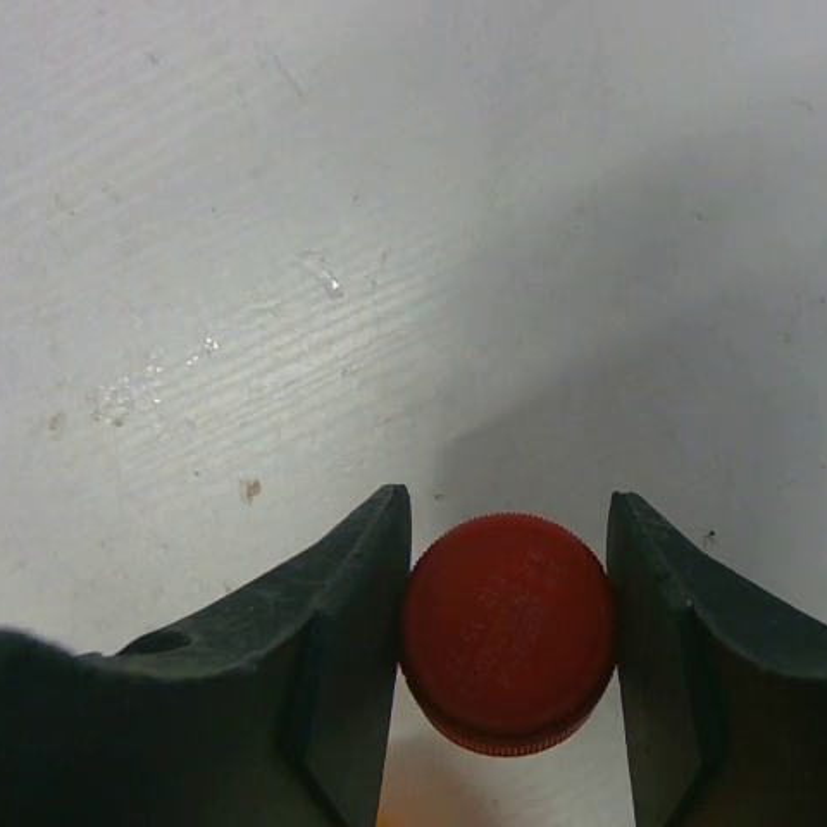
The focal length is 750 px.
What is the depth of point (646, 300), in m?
0.168
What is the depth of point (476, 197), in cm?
16.4
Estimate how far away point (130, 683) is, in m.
0.043
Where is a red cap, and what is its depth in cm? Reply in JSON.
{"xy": [505, 607], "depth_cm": 12.4}
